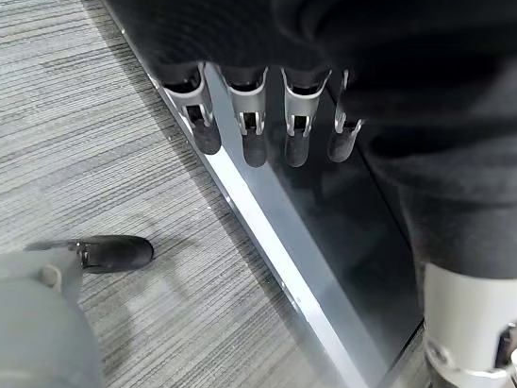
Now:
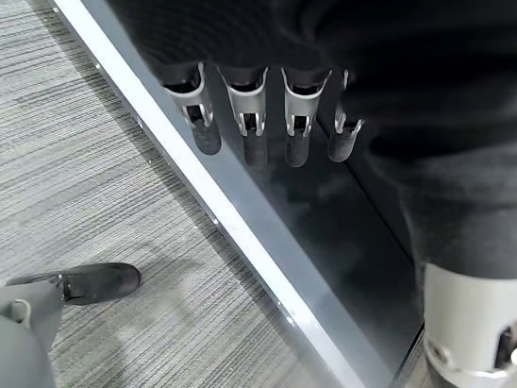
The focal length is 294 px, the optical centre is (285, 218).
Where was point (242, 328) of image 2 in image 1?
[247, 309]
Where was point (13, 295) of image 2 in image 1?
[44, 260]
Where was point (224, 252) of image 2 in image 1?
[234, 235]
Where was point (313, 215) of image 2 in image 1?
[327, 206]
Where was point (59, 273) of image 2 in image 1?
[77, 241]
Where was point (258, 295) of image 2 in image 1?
[265, 279]
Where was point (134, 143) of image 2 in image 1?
[155, 118]
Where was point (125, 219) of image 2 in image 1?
[141, 193]
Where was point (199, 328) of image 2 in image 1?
[206, 305]
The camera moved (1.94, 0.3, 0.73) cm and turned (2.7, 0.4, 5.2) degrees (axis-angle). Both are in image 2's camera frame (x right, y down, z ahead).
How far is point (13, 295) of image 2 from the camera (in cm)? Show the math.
Same point in image 1: (44, 260)
Lens distortion: small
Without the rotation = (44, 260) rotated by (-2.7, -0.4, -5.2) degrees = (44, 297)
Parallax in x = 44 - 13 = 31 px
Pixels from centre = 44 - 285 = -241 px
Depth = (focal length * move right - pixels from centre * move ahead) / parallax = (294 * 1.94 - (-241) * 0.73) / 31 = (570.36 - (-175.93)) / 31 = 746.29 / 31 = 24.1 cm
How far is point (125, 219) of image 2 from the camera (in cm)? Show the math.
Same point in image 1: (141, 193)
Lens distortion: small
Without the rotation = (141, 193) rotated by (-2.7, -0.4, -5.2) degrees = (138, 220)
Parallax in x = 138 - 125 = 13 px
Pixels from centre = 138 - 285 = -147 px
Depth = (focal length * move right - pixels from centre * move ahead) / parallax = (294 * 1.94 - (-147) * 0.73) / 13 = (570.36 - (-107.31)) / 13 = 677.67 / 13 = 52.1 cm
